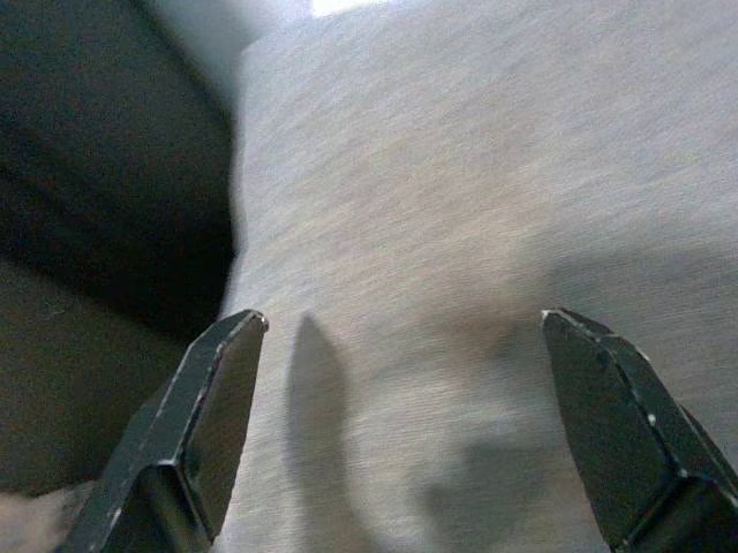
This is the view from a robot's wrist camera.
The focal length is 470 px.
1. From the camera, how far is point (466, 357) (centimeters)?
11.4
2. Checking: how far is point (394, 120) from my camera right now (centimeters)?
15.3
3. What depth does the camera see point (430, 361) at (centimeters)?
11.7
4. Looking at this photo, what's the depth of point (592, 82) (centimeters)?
13.1
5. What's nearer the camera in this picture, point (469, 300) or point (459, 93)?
point (469, 300)
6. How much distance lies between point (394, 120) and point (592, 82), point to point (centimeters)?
5.9
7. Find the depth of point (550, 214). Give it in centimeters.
12.0
